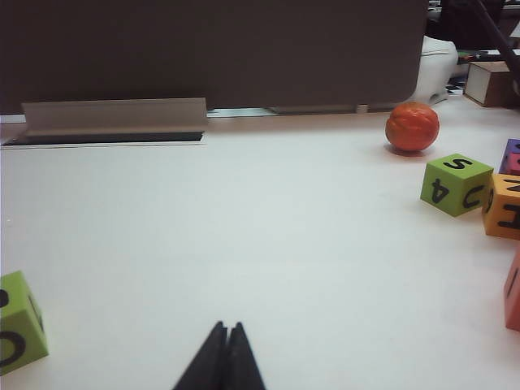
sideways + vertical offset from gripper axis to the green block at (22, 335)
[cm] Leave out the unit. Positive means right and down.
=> [-16.5, 14.1]
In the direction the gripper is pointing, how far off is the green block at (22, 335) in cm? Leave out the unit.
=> 10.6
